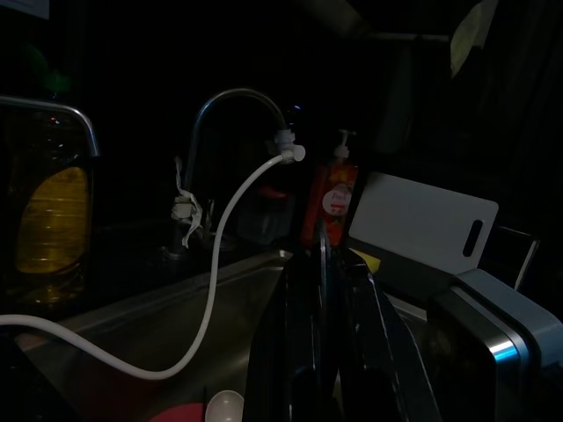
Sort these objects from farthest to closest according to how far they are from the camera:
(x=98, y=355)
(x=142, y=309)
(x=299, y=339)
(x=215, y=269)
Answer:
(x=215, y=269) → (x=142, y=309) → (x=98, y=355) → (x=299, y=339)

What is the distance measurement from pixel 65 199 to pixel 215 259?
244mm

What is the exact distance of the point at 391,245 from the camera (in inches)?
35.14

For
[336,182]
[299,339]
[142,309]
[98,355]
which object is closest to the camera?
[299,339]

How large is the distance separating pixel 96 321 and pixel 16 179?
0.188 m

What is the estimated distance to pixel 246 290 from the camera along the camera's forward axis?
671mm

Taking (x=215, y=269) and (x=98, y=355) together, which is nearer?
(x=98, y=355)

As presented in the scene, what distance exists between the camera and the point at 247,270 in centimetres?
67.8

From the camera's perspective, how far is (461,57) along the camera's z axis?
64.5 cm

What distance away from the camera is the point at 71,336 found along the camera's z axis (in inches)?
15.44

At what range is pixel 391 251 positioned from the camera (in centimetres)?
89.1

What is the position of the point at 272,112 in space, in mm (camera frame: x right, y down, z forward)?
(-19, -151, 565)

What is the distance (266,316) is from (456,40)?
683 mm

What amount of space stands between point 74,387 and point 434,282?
0.656 m

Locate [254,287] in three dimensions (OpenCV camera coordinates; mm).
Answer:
(-57, 152, 686)

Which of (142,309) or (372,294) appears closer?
(372,294)

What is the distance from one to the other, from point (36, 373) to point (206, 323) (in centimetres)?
26.3

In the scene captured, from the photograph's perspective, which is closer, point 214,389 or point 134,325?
point 134,325

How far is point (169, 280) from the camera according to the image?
0.540m

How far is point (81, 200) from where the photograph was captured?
0.425m

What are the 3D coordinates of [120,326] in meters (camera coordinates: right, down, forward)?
(-0.212, 0.154, 0.458)

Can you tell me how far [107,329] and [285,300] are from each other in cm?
44.7

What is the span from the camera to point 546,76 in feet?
2.549
